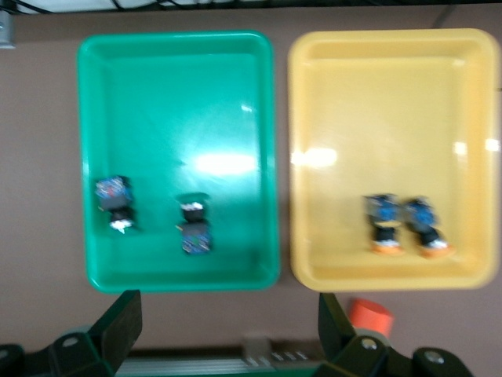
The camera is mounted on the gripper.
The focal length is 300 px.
Hey, how wide's the green tray at column 176, row 106? Around 9.8 inches across.
The green tray at column 176, row 106 — depth? I'd estimate 16.3 inches.
